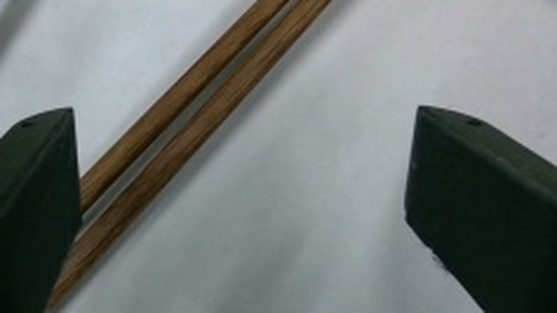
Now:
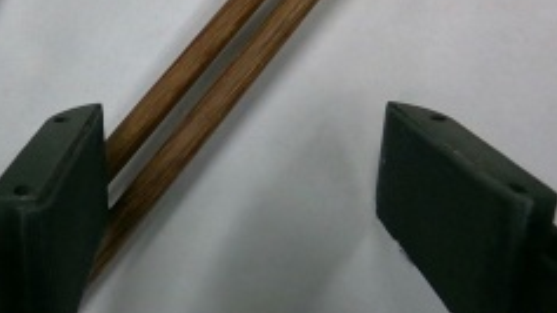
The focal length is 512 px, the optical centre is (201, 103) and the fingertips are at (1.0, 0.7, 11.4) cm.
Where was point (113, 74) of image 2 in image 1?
[130, 78]
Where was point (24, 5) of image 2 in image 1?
[56, 13]
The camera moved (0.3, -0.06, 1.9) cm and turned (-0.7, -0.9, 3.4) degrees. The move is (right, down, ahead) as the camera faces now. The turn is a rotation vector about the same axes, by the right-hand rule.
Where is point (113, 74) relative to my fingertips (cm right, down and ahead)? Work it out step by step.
Match in image 1: (130, 78)
Lens distortion: small
Without the rotation = (130, 78) rotated by (0.7, 0.9, -3.4) degrees = (137, 76)
Disparity in x = 137 - 113 = 24 px
Pixels from centre = 137 - 201 = -64 px
Depth = (focal length * move right - pixels from centre * move ahead) / disparity = (512 * 0.3 - (-64) * 1.9) / 24 = (153.6 - (-121.6)) / 24 = 275.2 / 24 = 11.5 cm
Right of the camera = (x - centre x) * depth / focal length = (113 - 201) * 11.5 / 512 = -2.0 cm
Down from the camera = (y - centre y) * depth / focal length = (74 - 103) * 11.5 / 512 = -0.7 cm
Offset = (right, down, depth) - fingertips = (-2.0, -0.7, 11.5) - (1.0, 0.7, 11.4) = (-3.0, -1.4, 0.1) cm
Between the fingers? maybe
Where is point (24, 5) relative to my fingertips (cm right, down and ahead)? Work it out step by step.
Match in image 1: (56, 13)
Lens distortion: small
Without the rotation = (56, 13) rotated by (0.7, 0.9, -3.4) degrees = (59, 15)
Disparity in x = 59 - 24 = 35 px
Pixels from centre = 59 - 201 = -142 px
Depth = (focal length * move right - pixels from centre * move ahead) / disparity = (512 * 0.3 - (-142) * 1.9) / 35 = (153.6 - (-269.8)) / 35 = 423.4 / 35 = 12.1 cm
Right of the camera = (x - centre x) * depth / focal length = (24 - 201) * 12.1 / 512 = -4.2 cm
Down from the camera = (y - centre y) * depth / focal length = (5 - 103) * 12.1 / 512 = -2.3 cm
Offset = (right, down, depth) - fingertips = (-4.2, -2.3, 12.1) - (1.0, 0.7, 11.4) = (-5.2, -3.0, 0.7) cm
Between the fingers? no
